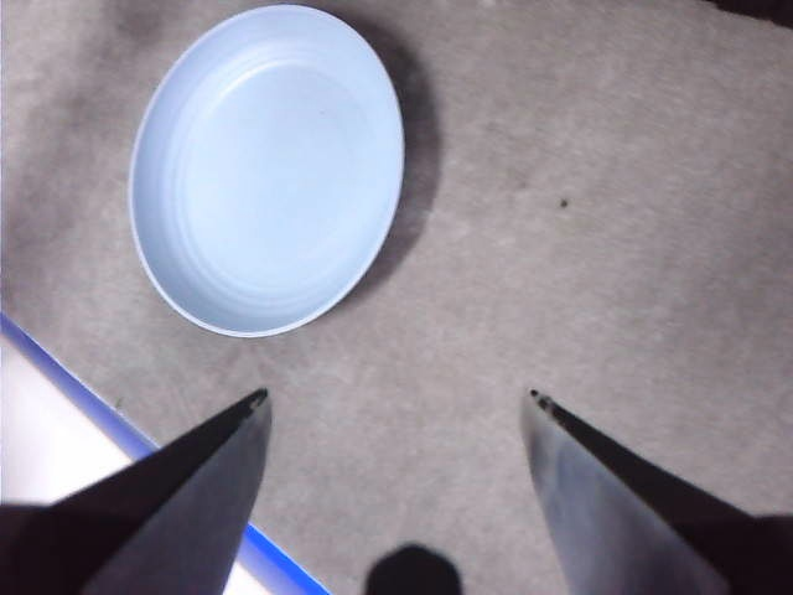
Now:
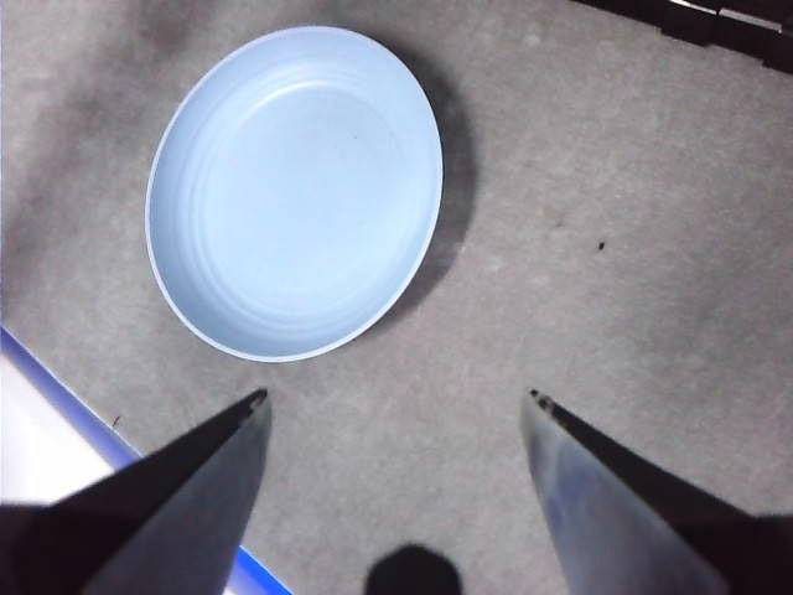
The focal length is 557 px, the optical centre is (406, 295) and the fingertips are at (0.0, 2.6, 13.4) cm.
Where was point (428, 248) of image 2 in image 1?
[398, 218]
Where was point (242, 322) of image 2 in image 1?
[226, 301]
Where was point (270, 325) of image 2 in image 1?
[252, 302]
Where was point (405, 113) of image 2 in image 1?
[368, 86]
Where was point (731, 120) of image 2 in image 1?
[686, 67]
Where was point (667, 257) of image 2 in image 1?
[628, 210]
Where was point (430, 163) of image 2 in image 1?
[392, 133]
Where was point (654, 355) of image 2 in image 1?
[620, 308]
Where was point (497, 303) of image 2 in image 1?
[467, 267]
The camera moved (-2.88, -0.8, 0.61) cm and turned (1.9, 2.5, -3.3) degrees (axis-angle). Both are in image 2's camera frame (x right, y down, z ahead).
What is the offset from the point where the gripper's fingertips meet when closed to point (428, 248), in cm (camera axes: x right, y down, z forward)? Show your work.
Same point in image 1: (398, 218)
Lens distortion: small
With the camera's turn undone = (398, 218) rotated by (-1.9, -2.5, 3.3) degrees = (378, 236)
Parallax in x = 378 - 428 = -50 px
Pixels from centre = 378 - 406 = -28 px
Depth = (focal length * move right - pixels from centre * move ahead) / parallax = (557 * (-2.88) - (-28) * 0.61) / (-50) = (-1604.16 - (-17.08)) / (-50) = -1587.08 / (-50) = 31.7 cm
Right of the camera = (x - centre x) * depth / focal length = (428 - 406) * 31.7 / 557 = 1.3 cm
Down from the camera = (y - centre y) * depth / focal length = (248 - 295) * 31.7 / 557 = -2.7 cm
Offset = (right, down, depth) - fingertips = (1.3, -2.7, 31.7) - (0.0, 2.6, 13.4) = (1.3, -5.3, 18.3) cm
Between the fingers? no
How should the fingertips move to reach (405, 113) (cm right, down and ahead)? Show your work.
Same point in image 1: (368, 86)
Lens distortion: small
With the camera's turn undone = (368, 86) rotated by (-1.9, -2.5, 3.3) degrees = (356, 104)
Parallax in x = 356 - 405 = -49 px
Pixels from centre = 356 - 406 = -50 px
Depth = (focal length * move right - pixels from centre * move ahead) / parallax = (557 * (-2.88) - (-50) * 0.61) / (-49) = (-1604.16 - (-30.5)) / (-49) = -1573.66 / (-49) = 32.1 cm
Right of the camera = (x - centre x) * depth / focal length = (405 - 406) * 32.1 / 557 = -0.1 cm
Down from the camera = (y - centre y) * depth / focal length = (113 - 295) * 32.1 / 557 = -10.5 cm
Offset = (right, down, depth) - fingertips = (-0.1, -10.5, 32.1) - (0.0, 2.6, 13.4) = (-0.1, -13.1, 18.7) cm
Between the fingers? no
